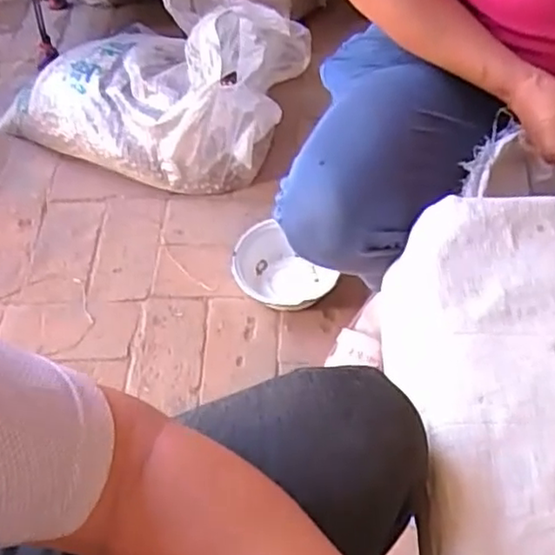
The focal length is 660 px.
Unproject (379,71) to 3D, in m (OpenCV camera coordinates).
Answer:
(0.114, -0.229, 0.740)

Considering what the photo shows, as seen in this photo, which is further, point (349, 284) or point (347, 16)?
point (347, 16)

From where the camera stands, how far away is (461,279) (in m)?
0.581

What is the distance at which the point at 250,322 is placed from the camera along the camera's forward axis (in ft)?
3.479

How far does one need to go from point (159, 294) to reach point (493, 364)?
0.670m

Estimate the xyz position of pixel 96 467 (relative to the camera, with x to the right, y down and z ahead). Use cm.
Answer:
(-8.9, 9.3, 32.5)

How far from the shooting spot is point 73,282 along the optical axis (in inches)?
44.19

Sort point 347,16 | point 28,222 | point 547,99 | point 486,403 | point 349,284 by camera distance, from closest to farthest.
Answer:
point 486,403, point 547,99, point 349,284, point 28,222, point 347,16

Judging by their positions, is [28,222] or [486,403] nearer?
[486,403]

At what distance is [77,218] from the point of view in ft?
3.905

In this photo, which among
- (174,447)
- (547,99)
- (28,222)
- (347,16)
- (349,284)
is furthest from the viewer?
(347,16)

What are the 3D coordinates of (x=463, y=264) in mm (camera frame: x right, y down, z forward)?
(165, -12, 590)

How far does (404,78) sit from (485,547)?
487 mm

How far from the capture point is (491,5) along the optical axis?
2.253ft

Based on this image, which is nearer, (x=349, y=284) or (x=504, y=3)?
(x=504, y=3)

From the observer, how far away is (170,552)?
0.330 metres

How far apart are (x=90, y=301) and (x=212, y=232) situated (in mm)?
237

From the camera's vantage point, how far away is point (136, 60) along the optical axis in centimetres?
121.6

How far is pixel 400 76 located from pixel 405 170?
0.455 feet

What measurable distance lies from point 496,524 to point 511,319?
0.177 metres

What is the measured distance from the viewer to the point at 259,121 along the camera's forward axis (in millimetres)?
1188

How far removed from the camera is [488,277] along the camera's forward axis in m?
0.584

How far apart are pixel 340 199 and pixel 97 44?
2.801 feet
